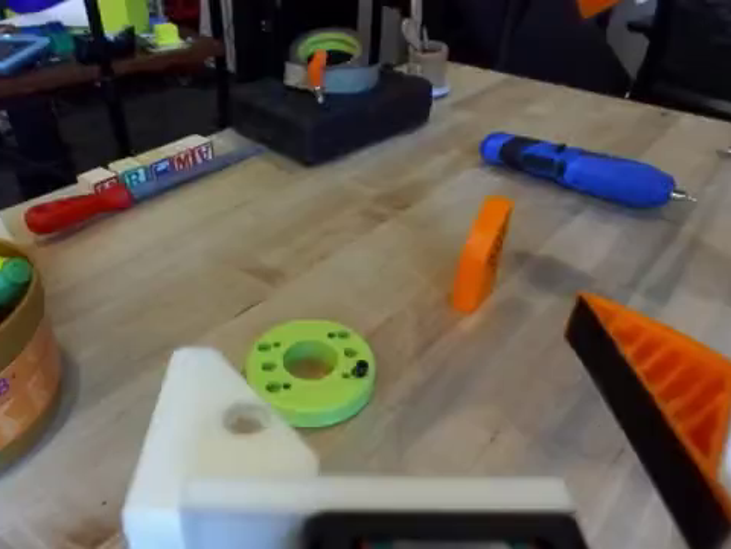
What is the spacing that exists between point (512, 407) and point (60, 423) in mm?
298

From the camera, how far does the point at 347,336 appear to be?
1.318 feet

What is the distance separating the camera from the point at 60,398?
1.177ft

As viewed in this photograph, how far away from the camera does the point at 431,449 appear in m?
0.35

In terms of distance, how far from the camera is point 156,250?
50.8 centimetres

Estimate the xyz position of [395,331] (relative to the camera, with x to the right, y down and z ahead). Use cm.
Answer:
(2.2, 4.4, 43.5)

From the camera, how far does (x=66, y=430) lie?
1.114 feet

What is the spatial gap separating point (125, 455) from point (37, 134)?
51.80 inches

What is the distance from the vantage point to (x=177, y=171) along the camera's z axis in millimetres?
619

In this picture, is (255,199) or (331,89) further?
(331,89)

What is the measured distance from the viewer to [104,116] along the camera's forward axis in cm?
299.0

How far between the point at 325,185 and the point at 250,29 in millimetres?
2030

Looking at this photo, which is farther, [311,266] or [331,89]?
[331,89]

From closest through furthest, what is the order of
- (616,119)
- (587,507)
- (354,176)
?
(587,507), (354,176), (616,119)

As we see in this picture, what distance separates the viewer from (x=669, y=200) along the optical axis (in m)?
0.63

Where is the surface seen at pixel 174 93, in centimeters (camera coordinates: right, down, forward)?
(-118.0, -111.4, 333.9)

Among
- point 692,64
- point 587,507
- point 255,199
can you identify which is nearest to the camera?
point 587,507

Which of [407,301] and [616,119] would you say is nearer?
[407,301]

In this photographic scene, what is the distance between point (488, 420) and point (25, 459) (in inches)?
11.49

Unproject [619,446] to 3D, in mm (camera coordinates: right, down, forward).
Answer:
(157, 107, 360)

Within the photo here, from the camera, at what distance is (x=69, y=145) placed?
2619mm

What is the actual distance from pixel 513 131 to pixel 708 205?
255mm

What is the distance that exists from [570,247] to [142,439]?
0.41 meters
